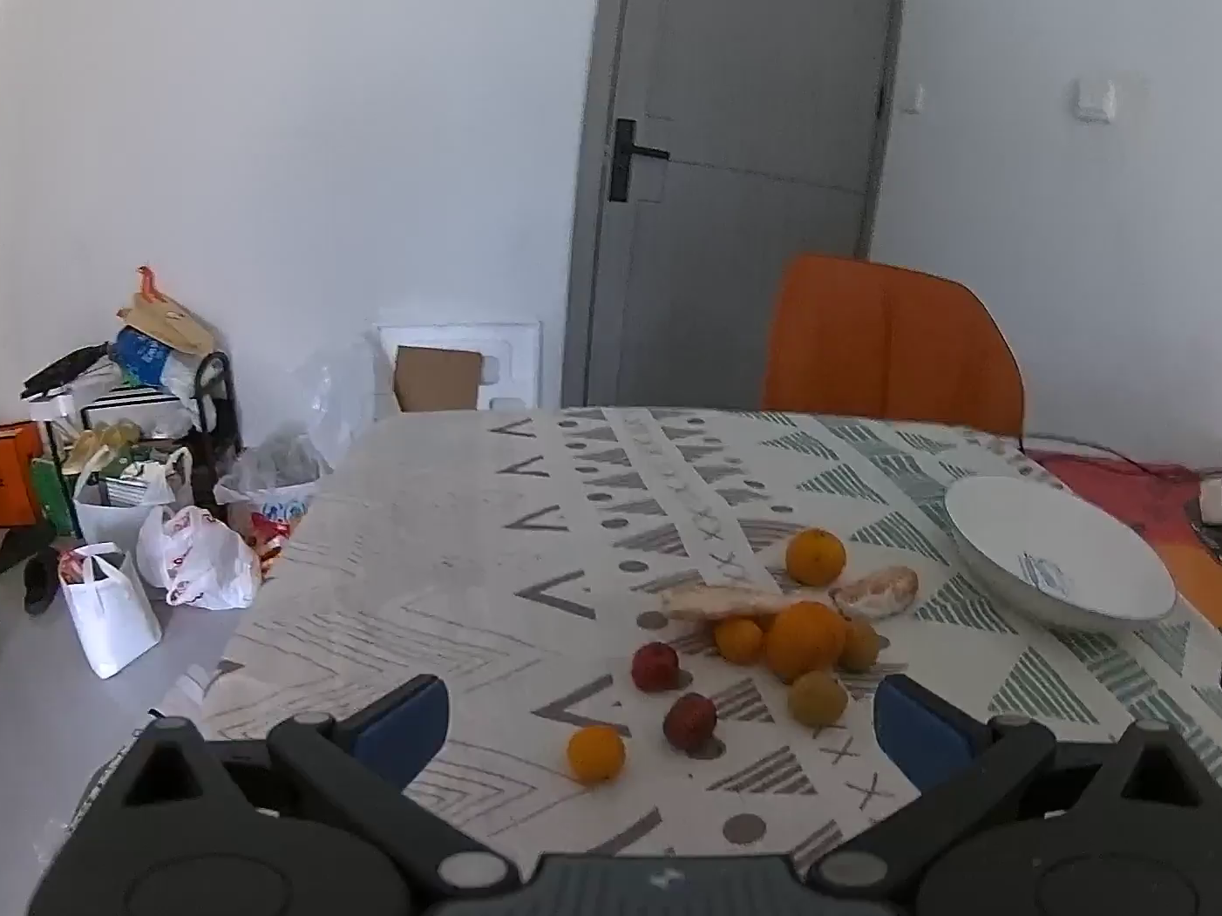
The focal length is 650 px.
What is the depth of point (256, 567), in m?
1.318
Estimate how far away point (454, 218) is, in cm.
150.6
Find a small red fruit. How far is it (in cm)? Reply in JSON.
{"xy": [692, 721], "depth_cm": 27.4}
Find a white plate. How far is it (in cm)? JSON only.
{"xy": [1050, 552], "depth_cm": 46.9}
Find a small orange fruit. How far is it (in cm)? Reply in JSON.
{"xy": [812, 555], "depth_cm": 39.5}
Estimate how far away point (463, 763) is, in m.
0.255
